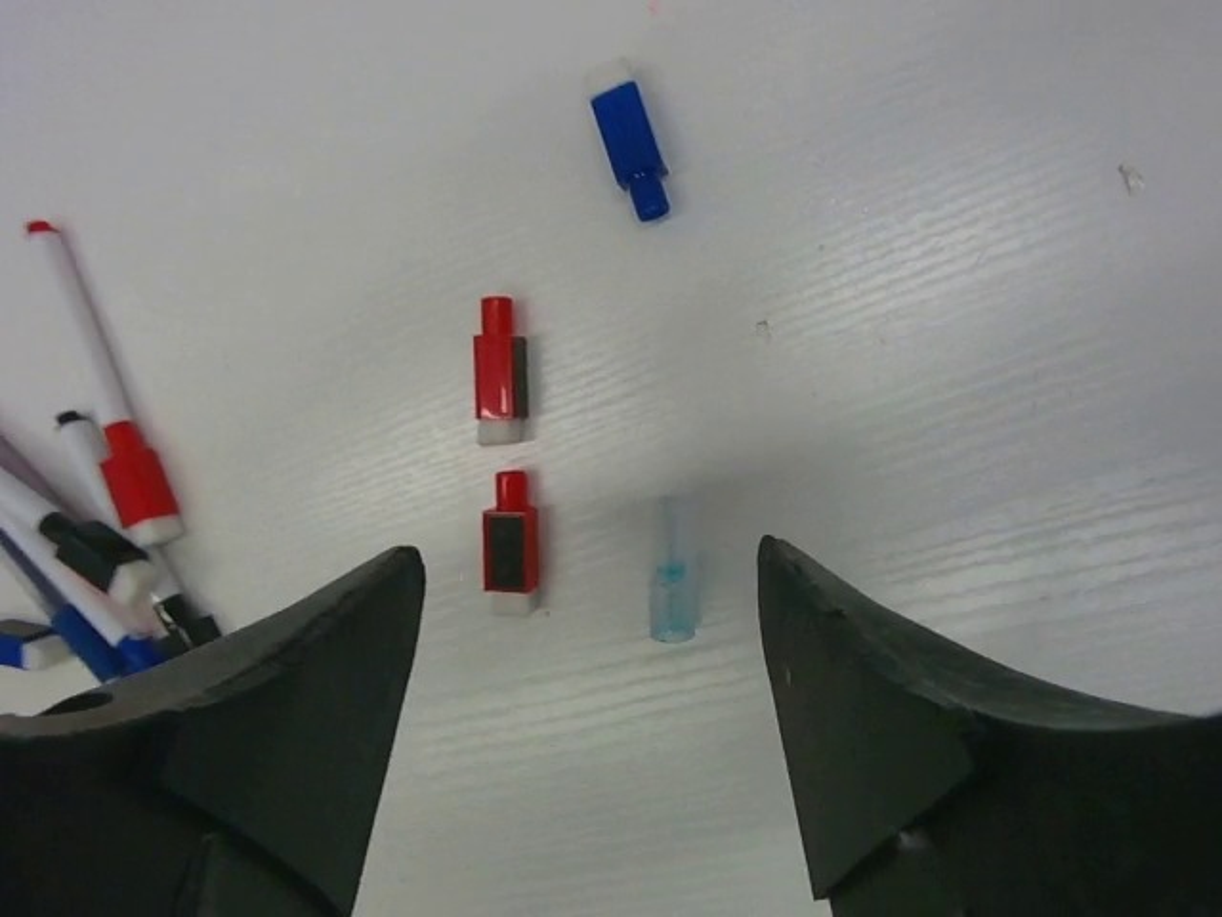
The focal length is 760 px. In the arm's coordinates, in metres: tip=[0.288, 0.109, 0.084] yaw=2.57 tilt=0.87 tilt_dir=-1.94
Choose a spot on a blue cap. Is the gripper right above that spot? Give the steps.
Blue cap: pixel (631, 144)
Where the gripper would land: (650, 525)
Offset right in the image ≈ -0.001 m
Offset up in the image ≈ 0.099 m
Image right, in the arm's axes = (cos(yaw), sin(yaw)) = (cos(2.57), sin(2.57)) = (-0.841, 0.541)
Image up, in the arm's axes = (-sin(yaw), cos(yaw)) = (-0.541, -0.841)
Move = offset right × image right + offset up × image up = -0.001 × (-0.841, 0.541) + 0.099 × (-0.541, -0.841) = (-0.053, -0.084) m
Goal = tip + move = (0.288, 0.109) + (-0.053, -0.084) = (0.235, 0.025) m
Distance to move = √((-0.053)² + (-0.084)²) = 0.099 m
Lined up (within 0.02 m)? 0.099 ≥ 0.02, so no
